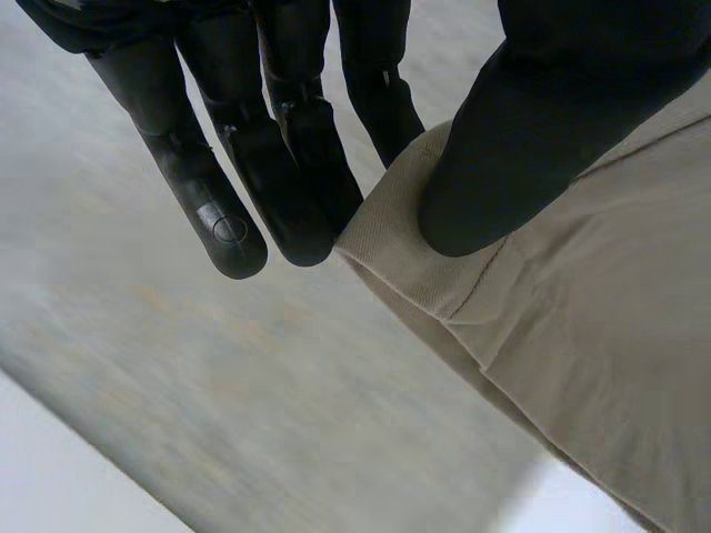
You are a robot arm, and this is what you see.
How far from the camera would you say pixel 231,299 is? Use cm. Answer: 62.9 cm
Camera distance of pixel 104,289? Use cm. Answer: 64.3 cm
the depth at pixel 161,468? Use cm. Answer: 61.9 cm
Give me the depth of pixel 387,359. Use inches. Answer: 24.0 in
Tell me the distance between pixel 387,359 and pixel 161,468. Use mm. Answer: 359 mm
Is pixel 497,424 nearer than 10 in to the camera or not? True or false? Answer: false
